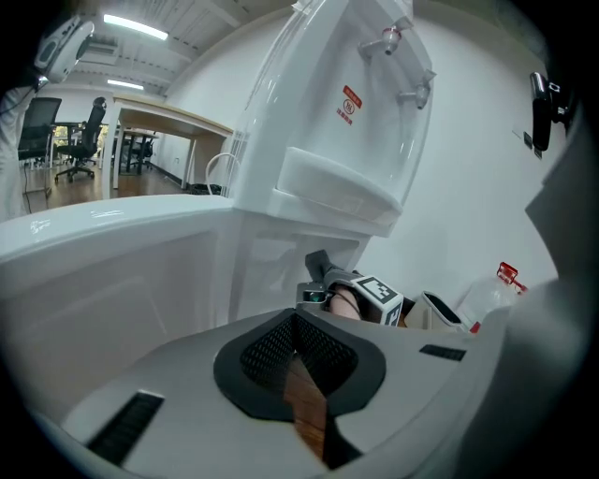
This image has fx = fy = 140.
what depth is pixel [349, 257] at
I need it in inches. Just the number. 11.7
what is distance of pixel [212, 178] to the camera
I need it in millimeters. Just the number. 1226
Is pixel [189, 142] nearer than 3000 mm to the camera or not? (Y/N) Y
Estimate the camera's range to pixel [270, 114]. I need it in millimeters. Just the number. 77
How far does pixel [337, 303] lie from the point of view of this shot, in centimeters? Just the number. 17.4
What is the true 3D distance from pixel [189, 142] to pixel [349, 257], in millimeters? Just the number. 2238
